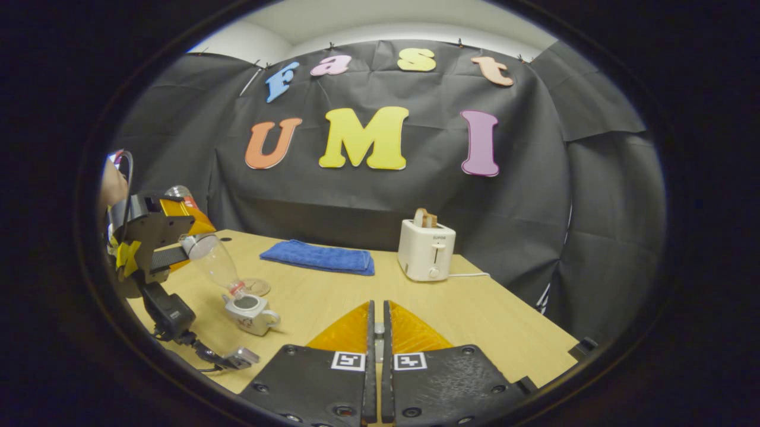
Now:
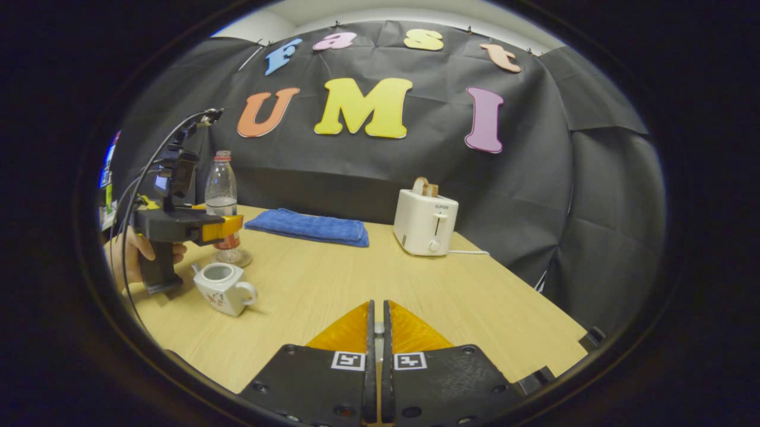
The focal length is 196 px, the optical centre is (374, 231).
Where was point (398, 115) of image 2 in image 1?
[396, 147]
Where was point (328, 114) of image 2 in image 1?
[331, 147]
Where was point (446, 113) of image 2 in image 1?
[443, 140]
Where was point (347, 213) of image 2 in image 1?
[354, 243]
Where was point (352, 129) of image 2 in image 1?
[355, 162]
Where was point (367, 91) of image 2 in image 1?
[366, 121]
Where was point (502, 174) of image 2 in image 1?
[500, 195]
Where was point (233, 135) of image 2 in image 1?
[241, 166]
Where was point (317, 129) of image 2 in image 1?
[321, 162]
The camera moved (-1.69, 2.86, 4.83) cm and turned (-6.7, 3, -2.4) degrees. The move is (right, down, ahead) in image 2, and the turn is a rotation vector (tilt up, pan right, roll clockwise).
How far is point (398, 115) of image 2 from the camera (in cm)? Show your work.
Same point in image 1: (396, 147)
Lens distortion: too large to triangulate
Depth by eye ~ 55.7 cm
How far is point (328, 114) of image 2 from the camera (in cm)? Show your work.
Same point in image 1: (331, 147)
Lens distortion: too large to triangulate
Depth by eye ~ 59.3 cm
